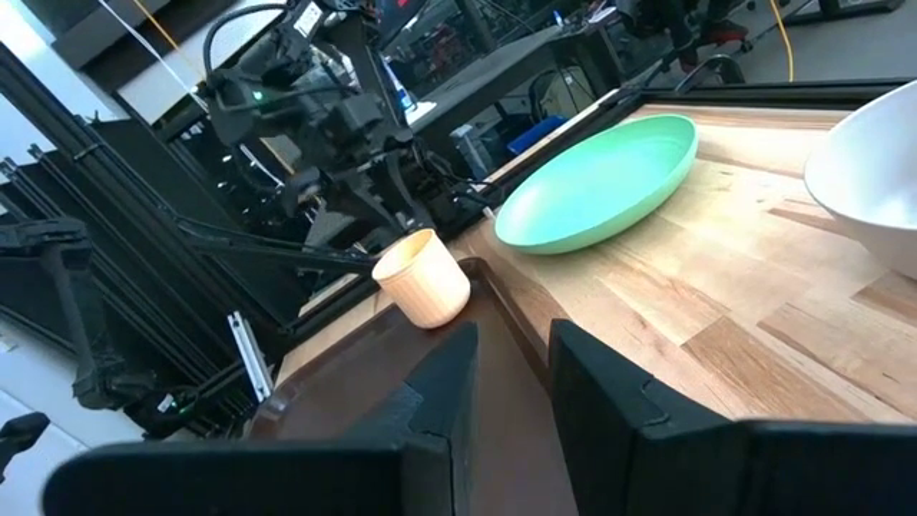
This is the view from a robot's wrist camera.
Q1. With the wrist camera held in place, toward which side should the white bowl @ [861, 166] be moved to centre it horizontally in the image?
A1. left

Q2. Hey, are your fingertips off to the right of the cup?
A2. Yes.

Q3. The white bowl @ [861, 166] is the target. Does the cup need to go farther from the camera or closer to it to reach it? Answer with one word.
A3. closer

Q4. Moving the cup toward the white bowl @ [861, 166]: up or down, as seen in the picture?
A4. up

